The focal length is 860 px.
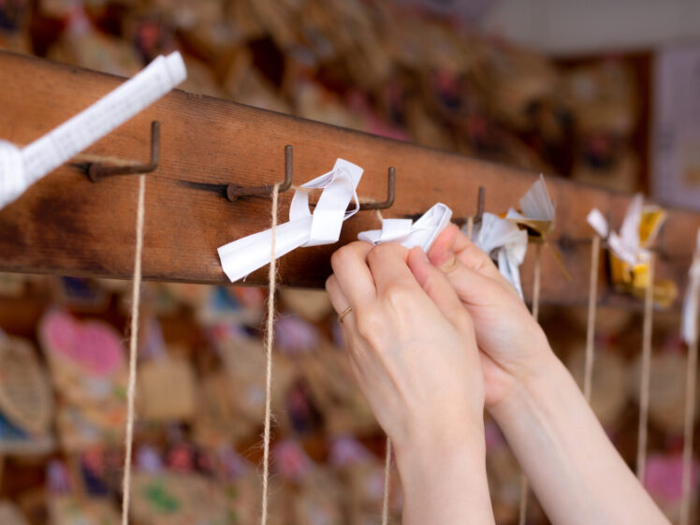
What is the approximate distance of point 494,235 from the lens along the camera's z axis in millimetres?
694

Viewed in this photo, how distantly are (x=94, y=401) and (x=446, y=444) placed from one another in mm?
1145

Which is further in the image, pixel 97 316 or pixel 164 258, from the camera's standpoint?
pixel 97 316

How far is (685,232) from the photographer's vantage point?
107 cm

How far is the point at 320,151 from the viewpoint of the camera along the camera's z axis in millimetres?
617

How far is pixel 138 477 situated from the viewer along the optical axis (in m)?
1.66

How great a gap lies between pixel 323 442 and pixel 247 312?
16.8 inches

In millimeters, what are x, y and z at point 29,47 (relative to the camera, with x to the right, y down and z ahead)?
(-560, -376, 1520)

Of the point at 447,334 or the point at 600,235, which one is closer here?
the point at 447,334

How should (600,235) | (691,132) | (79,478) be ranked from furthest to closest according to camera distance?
(691,132) → (79,478) → (600,235)

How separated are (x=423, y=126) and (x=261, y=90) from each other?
622 millimetres

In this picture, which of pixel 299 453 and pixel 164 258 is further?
pixel 299 453

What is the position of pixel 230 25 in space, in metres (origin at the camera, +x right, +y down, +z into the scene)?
(-0.25, -0.50, 1.84)

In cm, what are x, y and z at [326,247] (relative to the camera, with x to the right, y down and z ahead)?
(-2, -1, 63)

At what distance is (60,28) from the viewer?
62.4 inches

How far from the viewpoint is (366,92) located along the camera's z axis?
222cm

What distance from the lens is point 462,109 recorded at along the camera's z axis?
2.48 m

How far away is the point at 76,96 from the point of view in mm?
476

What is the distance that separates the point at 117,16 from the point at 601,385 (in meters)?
1.73

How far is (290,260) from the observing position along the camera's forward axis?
599mm

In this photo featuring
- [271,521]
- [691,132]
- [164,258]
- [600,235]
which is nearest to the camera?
[164,258]

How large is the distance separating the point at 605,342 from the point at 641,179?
54 centimetres

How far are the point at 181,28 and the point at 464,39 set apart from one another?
1021 millimetres
